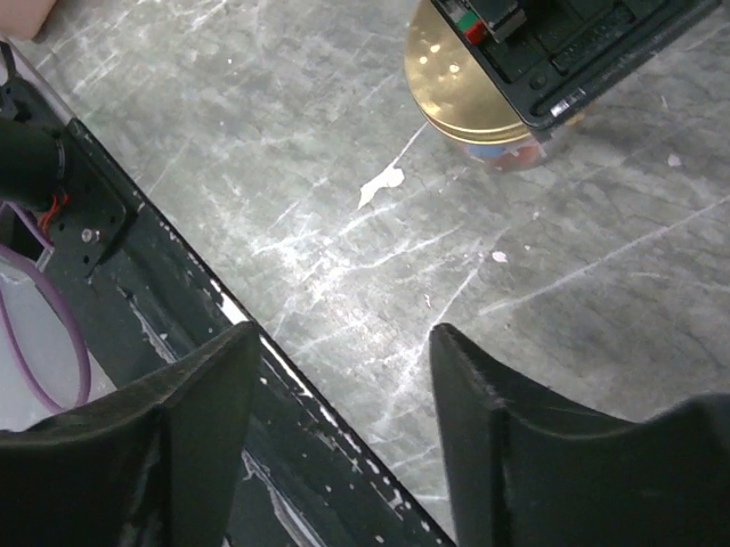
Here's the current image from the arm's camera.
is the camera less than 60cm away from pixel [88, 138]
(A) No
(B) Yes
(B) Yes
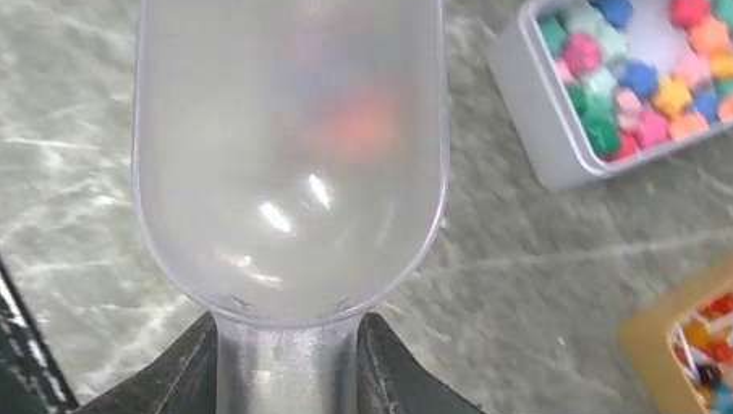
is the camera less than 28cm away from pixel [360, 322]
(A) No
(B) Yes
(B) Yes
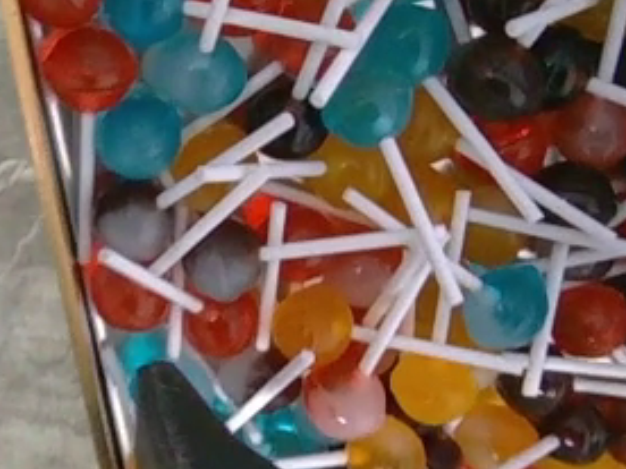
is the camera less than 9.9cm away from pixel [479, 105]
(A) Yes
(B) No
(B) No
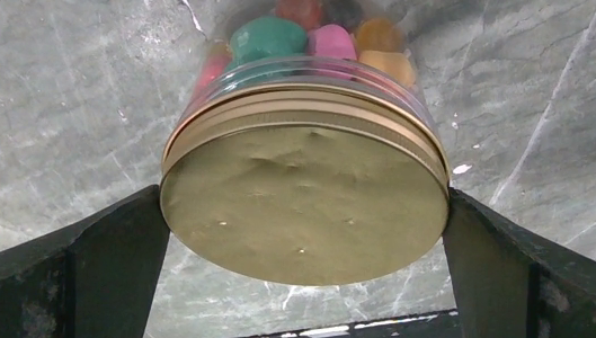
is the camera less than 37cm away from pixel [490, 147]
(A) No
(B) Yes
(B) Yes
